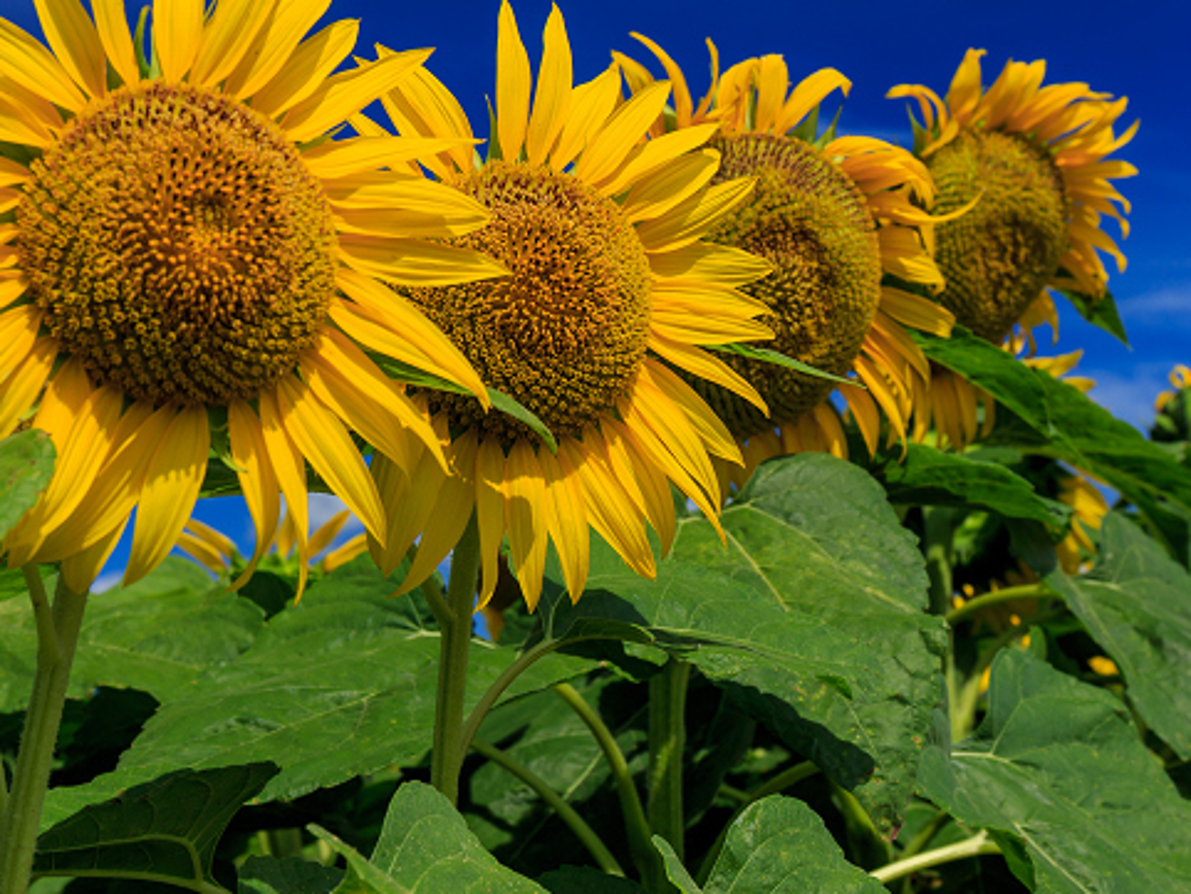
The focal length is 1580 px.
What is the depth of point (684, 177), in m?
0.62
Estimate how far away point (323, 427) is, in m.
0.47
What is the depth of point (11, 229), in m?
0.46
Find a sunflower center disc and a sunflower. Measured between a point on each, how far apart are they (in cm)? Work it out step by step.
Sunflower center disc: pixel (177, 246), depth ≈ 45.6 cm
Sunflower: pixel (159, 243), depth ≈ 45.4 cm
Offset across the image ≈ 0.4 cm
Depth offset = 45.6 - 45.4 = 0.2 cm
Distance = √(offset across the image² + depth offset²) = √(0.4² + 0.2²) = 0.4 cm
